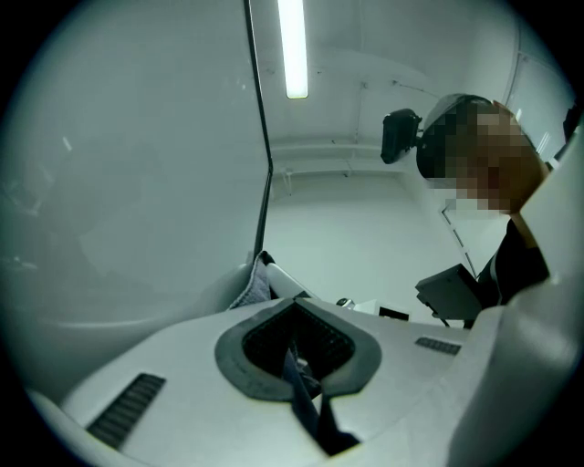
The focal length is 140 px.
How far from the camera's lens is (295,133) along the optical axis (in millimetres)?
1598

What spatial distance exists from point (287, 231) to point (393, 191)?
1722 millimetres

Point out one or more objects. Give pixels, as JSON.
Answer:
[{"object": "ceiling light", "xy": [295, 45]}]

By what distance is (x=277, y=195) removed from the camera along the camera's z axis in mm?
1859

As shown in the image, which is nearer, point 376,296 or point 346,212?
point 376,296

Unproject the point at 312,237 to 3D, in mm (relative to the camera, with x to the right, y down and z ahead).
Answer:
(215, 55, 1492)

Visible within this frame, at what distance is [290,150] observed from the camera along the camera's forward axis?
1700mm

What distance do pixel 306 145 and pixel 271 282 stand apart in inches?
74.47

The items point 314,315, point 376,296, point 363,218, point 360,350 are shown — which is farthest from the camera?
point 363,218

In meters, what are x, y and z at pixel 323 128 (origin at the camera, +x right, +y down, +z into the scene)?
(0.402, -1.377, 1.535)

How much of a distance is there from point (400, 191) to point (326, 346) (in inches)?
97.71

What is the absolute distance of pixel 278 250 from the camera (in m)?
1.44

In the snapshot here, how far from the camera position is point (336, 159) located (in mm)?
1757

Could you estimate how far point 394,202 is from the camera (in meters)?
1.69

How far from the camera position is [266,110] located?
1335 millimetres

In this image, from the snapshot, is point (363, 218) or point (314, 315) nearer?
point (314, 315)

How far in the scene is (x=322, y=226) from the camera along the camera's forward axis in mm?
1557

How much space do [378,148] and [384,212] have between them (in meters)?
0.96
